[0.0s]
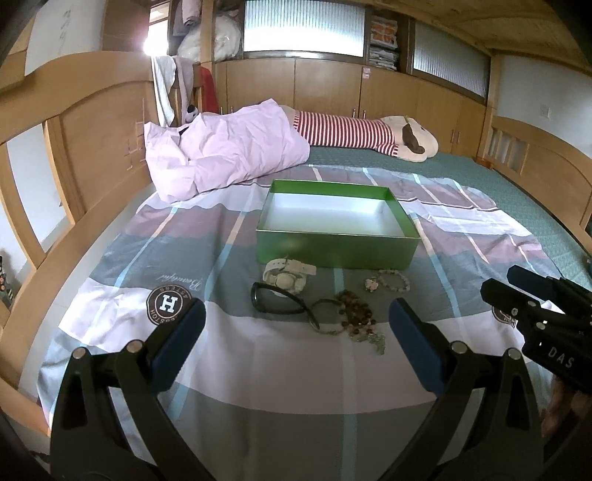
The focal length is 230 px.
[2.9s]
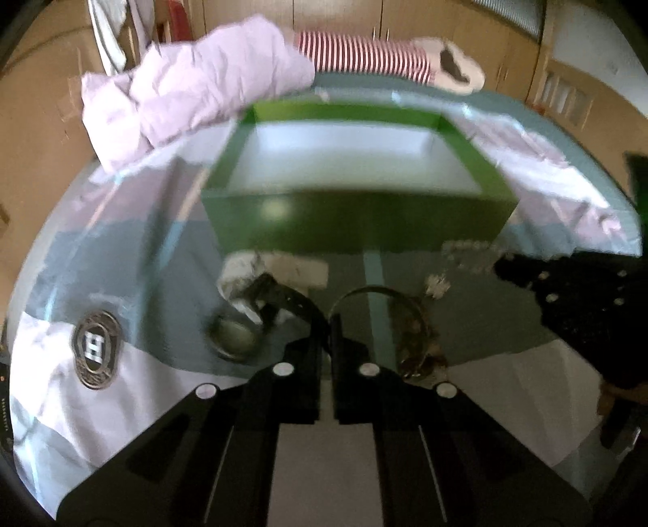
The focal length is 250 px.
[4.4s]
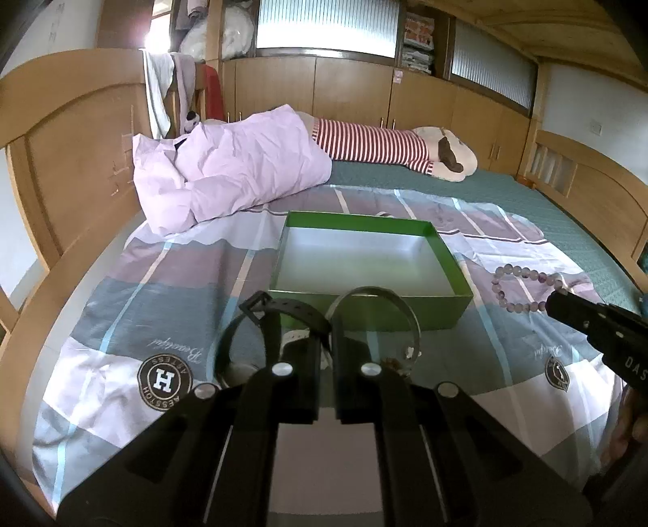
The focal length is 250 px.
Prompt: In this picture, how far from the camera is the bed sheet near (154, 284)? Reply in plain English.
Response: It's about 35.9 cm away.

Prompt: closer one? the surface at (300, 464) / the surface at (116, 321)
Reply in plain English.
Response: The surface at (300, 464) sits closer.

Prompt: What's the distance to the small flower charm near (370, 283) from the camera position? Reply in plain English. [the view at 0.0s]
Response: Maybe 34.4 cm.

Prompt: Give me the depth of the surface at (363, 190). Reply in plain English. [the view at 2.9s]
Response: I'd say 16.6 cm.

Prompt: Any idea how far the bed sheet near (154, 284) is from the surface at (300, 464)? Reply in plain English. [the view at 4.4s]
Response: Roughly 36.0 cm in a straight line.

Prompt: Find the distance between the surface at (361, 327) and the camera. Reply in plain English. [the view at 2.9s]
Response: It's about 18.0 cm away.

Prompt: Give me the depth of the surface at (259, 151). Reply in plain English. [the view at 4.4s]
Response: Looks like 58.0 cm.

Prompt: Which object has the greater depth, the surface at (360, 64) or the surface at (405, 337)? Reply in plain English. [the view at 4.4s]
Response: the surface at (360, 64)

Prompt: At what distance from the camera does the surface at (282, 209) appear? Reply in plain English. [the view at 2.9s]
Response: The depth is 17.7 cm.

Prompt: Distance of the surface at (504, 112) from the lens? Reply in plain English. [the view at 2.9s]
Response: Maybe 63.3 cm.

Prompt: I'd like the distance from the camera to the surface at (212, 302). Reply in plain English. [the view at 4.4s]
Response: Its depth is about 33.5 cm.

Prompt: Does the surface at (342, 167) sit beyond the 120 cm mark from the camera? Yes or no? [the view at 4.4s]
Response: no

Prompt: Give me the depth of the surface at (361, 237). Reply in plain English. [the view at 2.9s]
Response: Estimated at 20.7 cm.

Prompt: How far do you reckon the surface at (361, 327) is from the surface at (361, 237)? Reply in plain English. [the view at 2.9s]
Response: Close to 7.4 cm.

